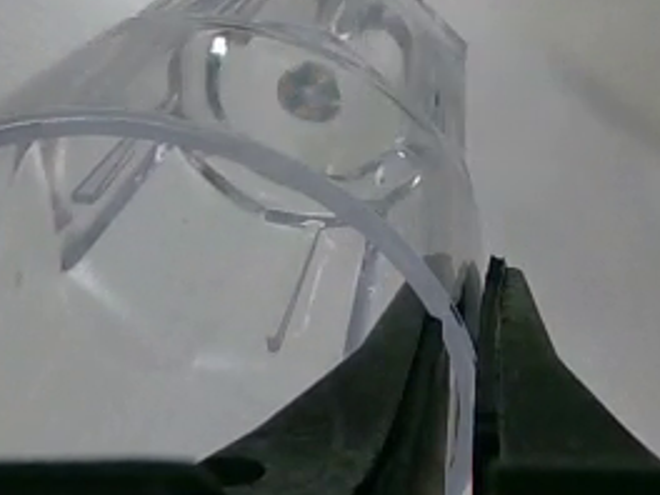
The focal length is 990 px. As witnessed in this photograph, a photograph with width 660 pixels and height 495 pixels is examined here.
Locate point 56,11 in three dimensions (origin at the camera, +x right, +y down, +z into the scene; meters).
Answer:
(-0.094, -0.083, 0.359)

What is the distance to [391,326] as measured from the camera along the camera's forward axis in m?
0.116

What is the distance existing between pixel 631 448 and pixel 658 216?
25.1cm

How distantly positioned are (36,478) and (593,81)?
0.292 m

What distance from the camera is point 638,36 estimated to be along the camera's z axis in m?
0.297

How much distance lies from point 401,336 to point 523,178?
0.728ft

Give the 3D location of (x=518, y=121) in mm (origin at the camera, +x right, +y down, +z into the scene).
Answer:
(62, -42, 318)

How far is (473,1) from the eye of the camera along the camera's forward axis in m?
0.310

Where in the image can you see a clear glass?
[158, 218]

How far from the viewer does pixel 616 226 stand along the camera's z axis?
319 mm

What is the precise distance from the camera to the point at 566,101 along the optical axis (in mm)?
311

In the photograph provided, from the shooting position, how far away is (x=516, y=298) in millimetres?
126

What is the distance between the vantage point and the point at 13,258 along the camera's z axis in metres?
0.157

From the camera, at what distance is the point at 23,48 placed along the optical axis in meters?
0.368
